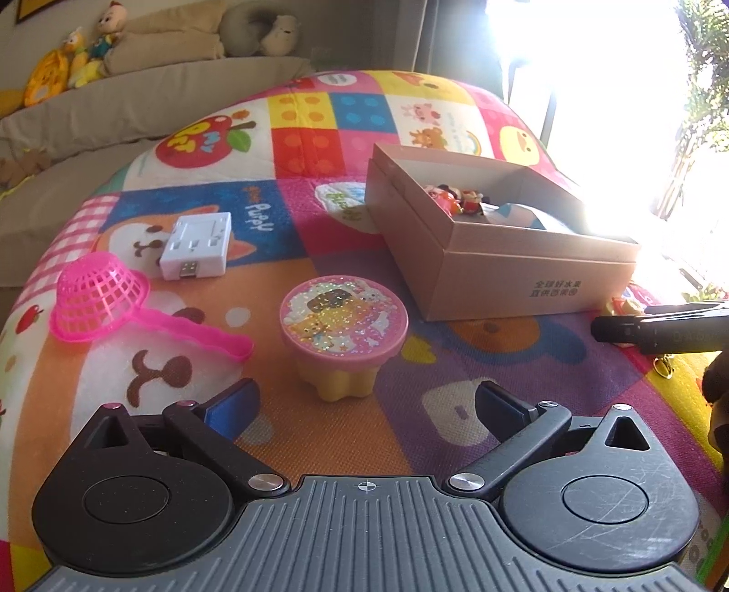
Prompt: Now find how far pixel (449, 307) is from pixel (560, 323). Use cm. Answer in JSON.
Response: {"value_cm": 10.2}

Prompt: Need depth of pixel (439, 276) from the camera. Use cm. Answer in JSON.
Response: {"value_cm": 18.9}

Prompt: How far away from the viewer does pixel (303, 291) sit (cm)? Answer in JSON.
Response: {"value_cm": 15.4}

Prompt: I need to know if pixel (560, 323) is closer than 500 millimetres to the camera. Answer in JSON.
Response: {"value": true}

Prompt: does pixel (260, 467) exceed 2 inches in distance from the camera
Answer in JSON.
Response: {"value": true}

